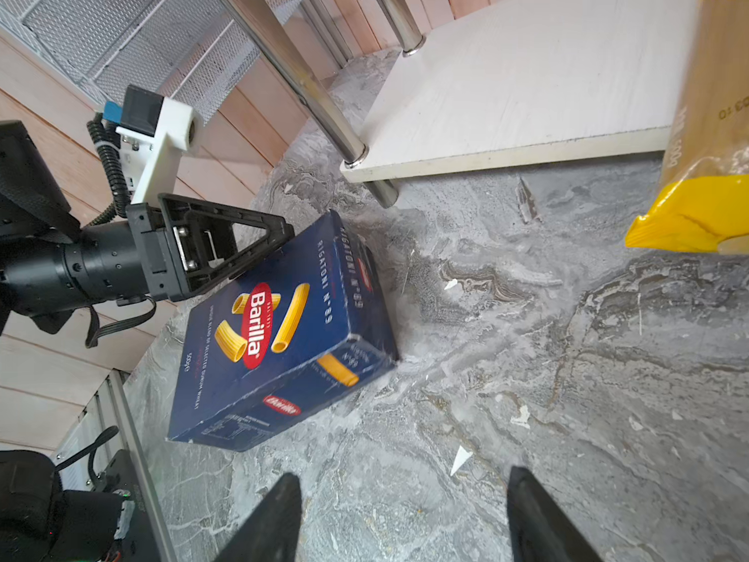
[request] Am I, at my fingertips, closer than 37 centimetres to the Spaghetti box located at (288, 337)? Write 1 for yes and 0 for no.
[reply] 1
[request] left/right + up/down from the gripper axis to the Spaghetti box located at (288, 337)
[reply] left by 8.1 centimetres, down by 5.6 centimetres
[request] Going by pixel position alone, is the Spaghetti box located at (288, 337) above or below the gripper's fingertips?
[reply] above
